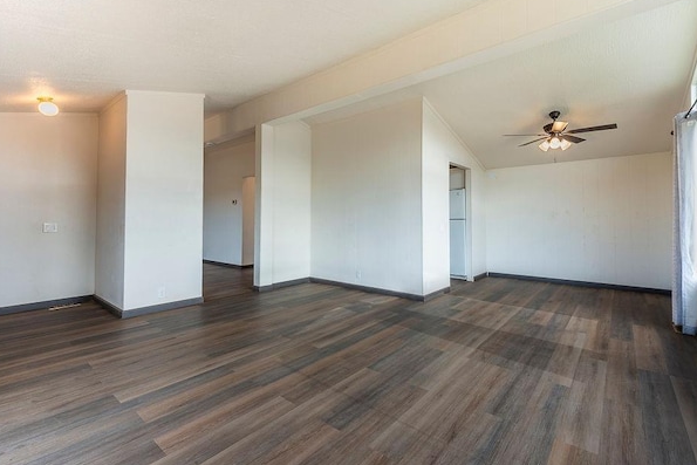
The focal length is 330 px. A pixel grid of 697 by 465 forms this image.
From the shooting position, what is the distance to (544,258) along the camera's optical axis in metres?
6.76

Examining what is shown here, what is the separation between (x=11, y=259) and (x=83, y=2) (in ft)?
12.4

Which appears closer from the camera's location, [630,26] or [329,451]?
[329,451]

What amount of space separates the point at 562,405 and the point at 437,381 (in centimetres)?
82

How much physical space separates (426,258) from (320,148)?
9.76 feet

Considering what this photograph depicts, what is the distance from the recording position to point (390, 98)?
16.9ft

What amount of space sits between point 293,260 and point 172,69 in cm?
355

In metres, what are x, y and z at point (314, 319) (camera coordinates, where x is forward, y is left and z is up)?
(4.08, 0.43, -1.09)

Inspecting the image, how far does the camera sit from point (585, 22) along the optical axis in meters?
2.46

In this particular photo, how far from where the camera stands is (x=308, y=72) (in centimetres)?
407

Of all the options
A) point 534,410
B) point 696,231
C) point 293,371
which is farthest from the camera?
point 696,231

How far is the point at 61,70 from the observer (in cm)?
328

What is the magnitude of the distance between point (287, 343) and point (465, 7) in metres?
3.49

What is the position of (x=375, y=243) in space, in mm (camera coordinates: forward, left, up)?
(5536, -455, -179)

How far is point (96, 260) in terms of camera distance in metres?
4.89

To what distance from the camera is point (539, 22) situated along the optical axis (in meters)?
2.55

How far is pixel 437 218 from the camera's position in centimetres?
539

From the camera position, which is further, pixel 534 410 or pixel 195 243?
pixel 195 243

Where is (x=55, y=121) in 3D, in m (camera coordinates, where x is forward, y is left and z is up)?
(4.58, 4.16, 1.58)

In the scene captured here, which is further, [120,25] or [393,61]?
[393,61]

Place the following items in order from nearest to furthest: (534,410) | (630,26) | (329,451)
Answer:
1. (329,451)
2. (534,410)
3. (630,26)

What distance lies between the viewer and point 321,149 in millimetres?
6304

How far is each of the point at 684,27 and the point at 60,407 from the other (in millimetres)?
6053
